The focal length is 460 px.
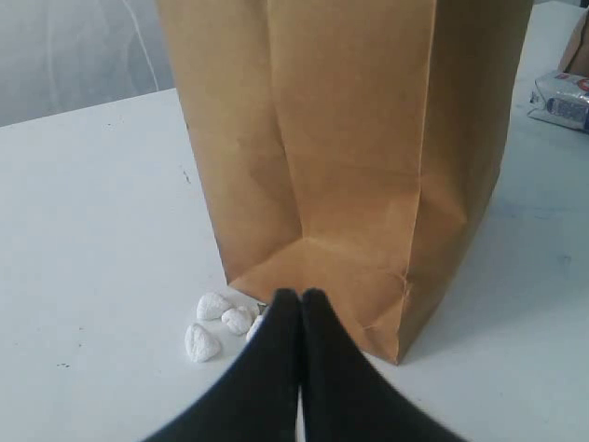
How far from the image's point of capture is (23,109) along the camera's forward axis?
27.07 inches

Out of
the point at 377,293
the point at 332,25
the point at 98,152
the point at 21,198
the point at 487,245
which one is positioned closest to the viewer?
the point at 332,25

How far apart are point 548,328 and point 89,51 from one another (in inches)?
26.92

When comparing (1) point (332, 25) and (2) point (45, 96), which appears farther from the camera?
(2) point (45, 96)

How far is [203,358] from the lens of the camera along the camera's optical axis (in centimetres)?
29.6

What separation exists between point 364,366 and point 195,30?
167mm

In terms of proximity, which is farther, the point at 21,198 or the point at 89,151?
the point at 89,151

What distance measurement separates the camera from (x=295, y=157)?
214 millimetres

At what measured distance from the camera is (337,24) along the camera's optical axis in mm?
163

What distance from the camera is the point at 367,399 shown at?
0.072 m

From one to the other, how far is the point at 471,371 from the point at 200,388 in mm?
159

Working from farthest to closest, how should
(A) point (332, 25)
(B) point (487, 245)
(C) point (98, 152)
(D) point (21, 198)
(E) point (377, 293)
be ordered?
1. (C) point (98, 152)
2. (D) point (21, 198)
3. (B) point (487, 245)
4. (E) point (377, 293)
5. (A) point (332, 25)

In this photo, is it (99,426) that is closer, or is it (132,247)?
(99,426)

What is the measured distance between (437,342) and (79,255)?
0.292 m

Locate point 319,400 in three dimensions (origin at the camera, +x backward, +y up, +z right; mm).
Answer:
(-72, -27, 4)

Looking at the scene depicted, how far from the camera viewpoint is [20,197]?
47.5 centimetres

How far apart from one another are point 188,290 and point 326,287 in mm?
127

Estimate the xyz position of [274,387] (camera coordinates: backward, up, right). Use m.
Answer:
(-0.075, -0.027, -0.003)

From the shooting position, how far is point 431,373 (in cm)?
27.5

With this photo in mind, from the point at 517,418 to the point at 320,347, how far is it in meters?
0.214

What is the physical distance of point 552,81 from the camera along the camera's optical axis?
49.1 centimetres

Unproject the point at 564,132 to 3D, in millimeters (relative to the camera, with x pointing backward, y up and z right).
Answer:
(-487, 94, 286)

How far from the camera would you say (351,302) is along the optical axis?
0.262m
